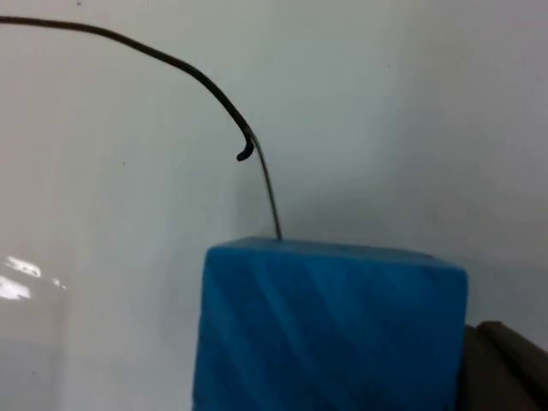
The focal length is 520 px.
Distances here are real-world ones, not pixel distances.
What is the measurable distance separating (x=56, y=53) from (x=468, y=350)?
0.463ft

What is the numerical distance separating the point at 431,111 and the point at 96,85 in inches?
3.90

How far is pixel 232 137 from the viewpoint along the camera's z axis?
0.505 ft

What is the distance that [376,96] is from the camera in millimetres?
149

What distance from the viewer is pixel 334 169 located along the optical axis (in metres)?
0.15

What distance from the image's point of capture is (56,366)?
16.1cm

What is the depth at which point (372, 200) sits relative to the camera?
5.87 inches

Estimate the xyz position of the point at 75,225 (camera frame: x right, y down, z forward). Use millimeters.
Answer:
(-60, 2, 160)

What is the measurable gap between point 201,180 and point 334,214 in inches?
1.60

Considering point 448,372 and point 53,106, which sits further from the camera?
point 53,106

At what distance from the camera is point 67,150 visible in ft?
0.53

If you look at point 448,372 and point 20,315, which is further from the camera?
point 20,315

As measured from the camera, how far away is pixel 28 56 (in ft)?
0.53

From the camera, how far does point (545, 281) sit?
144 millimetres

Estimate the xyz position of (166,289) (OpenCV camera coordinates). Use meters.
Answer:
(-0.032, 0.021, 0.156)

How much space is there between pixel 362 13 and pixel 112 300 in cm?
11.1
